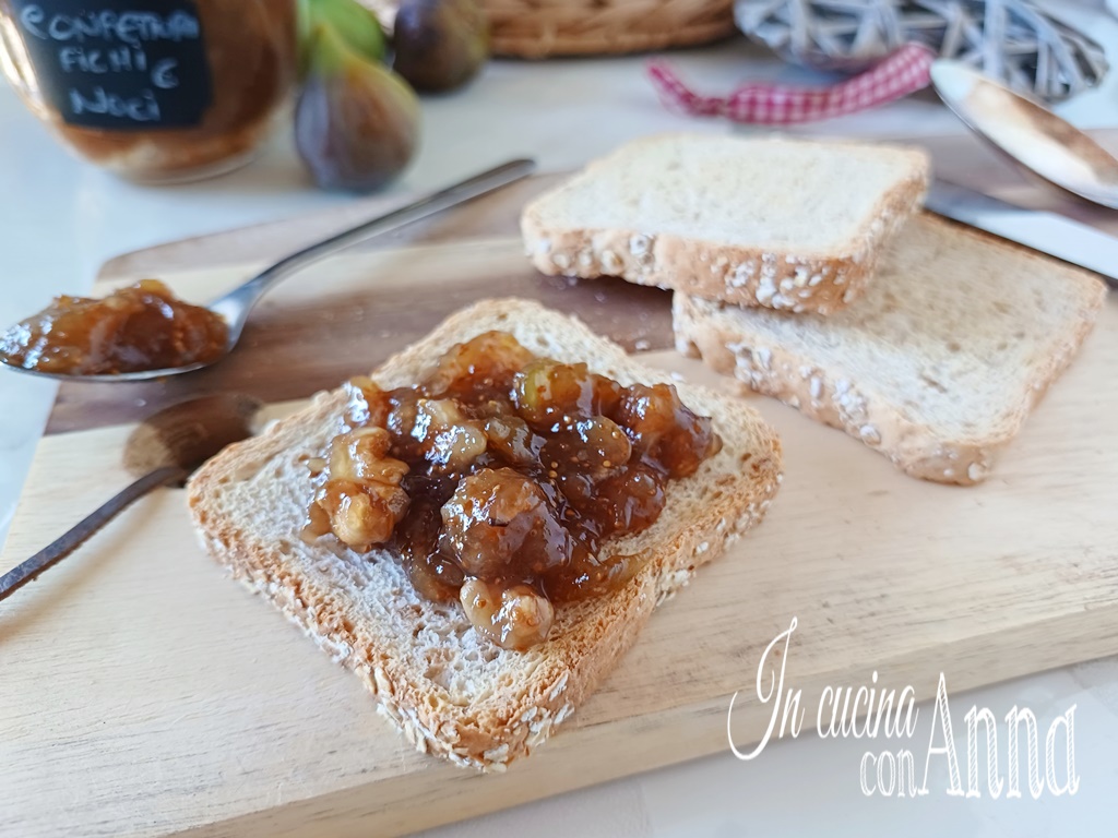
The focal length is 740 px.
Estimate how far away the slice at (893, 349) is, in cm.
21.1
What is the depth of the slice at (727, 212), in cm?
23.0
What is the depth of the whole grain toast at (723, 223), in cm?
23.0
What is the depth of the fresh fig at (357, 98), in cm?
32.2
